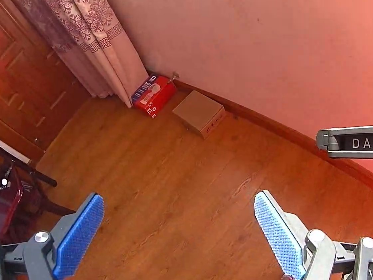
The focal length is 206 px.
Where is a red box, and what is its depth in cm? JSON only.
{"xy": [152, 95], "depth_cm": 108.9}
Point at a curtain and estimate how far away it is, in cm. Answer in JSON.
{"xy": [74, 10], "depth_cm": 65.2}
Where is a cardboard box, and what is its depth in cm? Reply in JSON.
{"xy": [199, 114], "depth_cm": 93.6}
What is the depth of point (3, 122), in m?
1.040
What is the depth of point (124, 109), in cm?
124.2
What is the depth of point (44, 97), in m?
1.218
